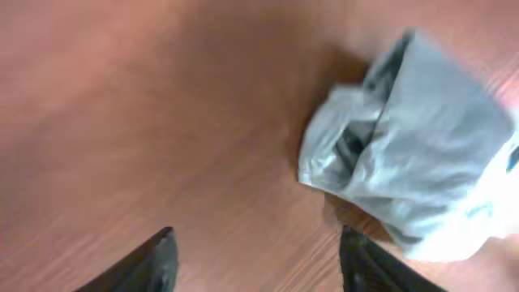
<question>how far till the fingertips are even with the cloth at (408, 146)
A: 12.0cm B: 5.7cm</question>
<answer>A</answer>
<question>In this wrist-cam shot, is the cloth at (408, 146) on the left or the right side of the fingers?
A: right B: left</question>
<answer>A</answer>
